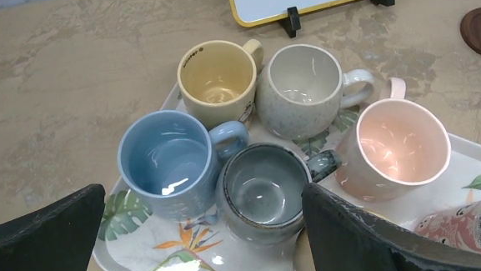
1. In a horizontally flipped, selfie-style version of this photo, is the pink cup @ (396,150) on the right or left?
Left
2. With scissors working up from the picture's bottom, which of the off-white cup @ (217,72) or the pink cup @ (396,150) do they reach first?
The pink cup
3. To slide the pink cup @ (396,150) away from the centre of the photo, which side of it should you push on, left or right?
Left
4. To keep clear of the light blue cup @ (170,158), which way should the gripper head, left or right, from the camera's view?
Right
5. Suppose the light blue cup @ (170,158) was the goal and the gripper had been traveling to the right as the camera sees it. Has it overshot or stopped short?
Overshot
